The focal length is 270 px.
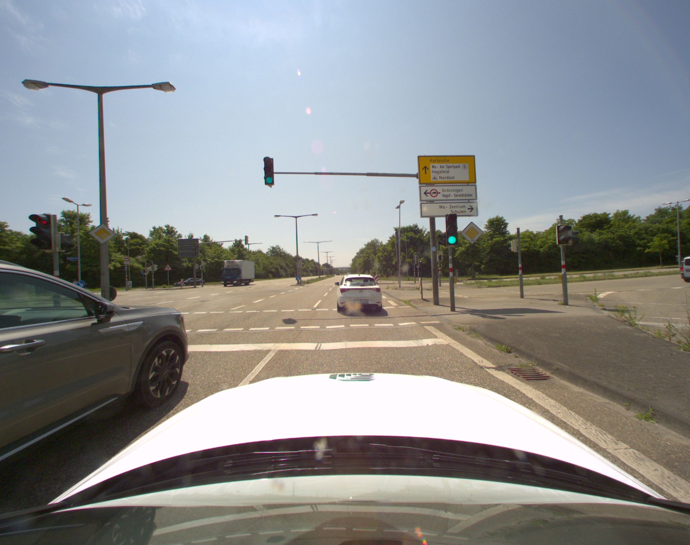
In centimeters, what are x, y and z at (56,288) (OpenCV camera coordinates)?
(-238, 13, 228)

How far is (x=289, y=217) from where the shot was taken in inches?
1401

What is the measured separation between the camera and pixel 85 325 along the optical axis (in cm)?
239

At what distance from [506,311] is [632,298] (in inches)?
325

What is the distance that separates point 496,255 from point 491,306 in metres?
43.8

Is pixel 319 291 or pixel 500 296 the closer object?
pixel 500 296

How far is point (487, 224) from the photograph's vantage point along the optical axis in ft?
169

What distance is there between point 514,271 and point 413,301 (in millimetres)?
47273

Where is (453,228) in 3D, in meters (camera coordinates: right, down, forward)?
(3.87, -1.57, 9.76)

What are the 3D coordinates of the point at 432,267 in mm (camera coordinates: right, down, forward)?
(18240, -920, 57376)

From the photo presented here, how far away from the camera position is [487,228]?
2039 inches

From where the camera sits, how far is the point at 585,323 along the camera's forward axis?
6.70m

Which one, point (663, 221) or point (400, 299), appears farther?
point (663, 221)

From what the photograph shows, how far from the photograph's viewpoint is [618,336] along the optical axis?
5.39m

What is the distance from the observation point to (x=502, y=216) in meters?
50.5

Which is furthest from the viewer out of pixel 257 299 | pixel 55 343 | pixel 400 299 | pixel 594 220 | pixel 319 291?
pixel 594 220

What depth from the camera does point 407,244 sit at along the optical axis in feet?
182

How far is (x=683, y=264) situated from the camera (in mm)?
19162

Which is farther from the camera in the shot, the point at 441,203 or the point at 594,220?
the point at 594,220

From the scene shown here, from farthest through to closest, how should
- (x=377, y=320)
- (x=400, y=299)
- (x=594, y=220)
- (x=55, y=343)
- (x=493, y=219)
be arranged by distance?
(x=594, y=220) → (x=493, y=219) → (x=400, y=299) → (x=377, y=320) → (x=55, y=343)

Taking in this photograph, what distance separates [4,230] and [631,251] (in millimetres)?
100994

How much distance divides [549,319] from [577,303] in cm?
567

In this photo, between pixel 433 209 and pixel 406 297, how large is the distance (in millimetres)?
5514
